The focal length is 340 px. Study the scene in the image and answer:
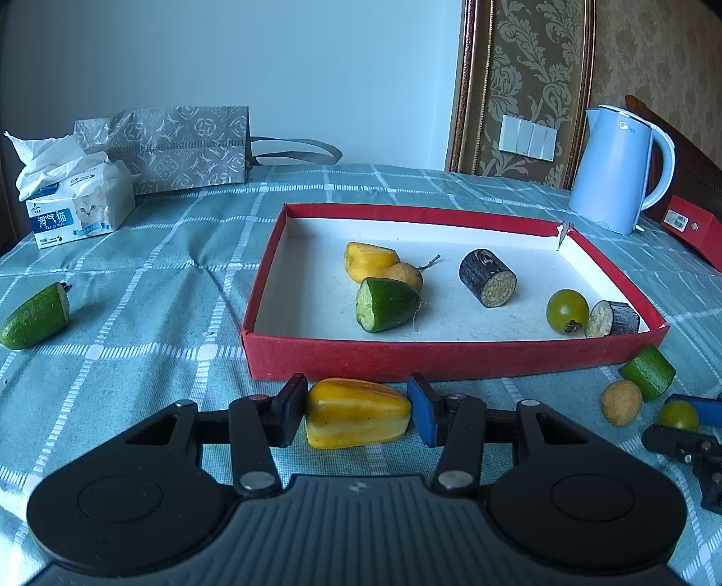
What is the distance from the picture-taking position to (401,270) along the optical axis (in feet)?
0.766

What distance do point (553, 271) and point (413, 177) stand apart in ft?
1.064

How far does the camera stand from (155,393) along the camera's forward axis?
6.14 inches

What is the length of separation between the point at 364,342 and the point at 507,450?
0.091 metres

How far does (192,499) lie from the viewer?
0.050 meters

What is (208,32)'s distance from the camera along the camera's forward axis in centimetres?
49.3

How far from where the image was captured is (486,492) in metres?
0.056

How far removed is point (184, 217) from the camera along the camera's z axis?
1.147 ft

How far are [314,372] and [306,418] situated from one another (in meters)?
0.042

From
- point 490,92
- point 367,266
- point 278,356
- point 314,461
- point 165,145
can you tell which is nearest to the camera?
point 314,461

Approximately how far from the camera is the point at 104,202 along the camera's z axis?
294mm

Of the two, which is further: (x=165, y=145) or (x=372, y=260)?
(x=165, y=145)

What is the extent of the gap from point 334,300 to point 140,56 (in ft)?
2.500

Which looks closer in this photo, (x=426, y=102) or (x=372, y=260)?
(x=372, y=260)

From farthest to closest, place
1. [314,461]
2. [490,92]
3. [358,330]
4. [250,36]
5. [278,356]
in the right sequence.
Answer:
[490,92]
[250,36]
[358,330]
[278,356]
[314,461]

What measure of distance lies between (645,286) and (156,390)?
506mm

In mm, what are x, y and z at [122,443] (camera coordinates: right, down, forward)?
(-57, 34, 62)

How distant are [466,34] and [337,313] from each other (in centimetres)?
68.2

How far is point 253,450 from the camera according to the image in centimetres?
7.0

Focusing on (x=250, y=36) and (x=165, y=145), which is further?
(x=250, y=36)

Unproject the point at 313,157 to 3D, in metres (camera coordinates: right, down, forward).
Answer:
(-0.082, -0.266, 0.586)

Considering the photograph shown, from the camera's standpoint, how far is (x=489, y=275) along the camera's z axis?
0.754ft

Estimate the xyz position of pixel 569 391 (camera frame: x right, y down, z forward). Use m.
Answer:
(0.136, 0.058, 0.180)
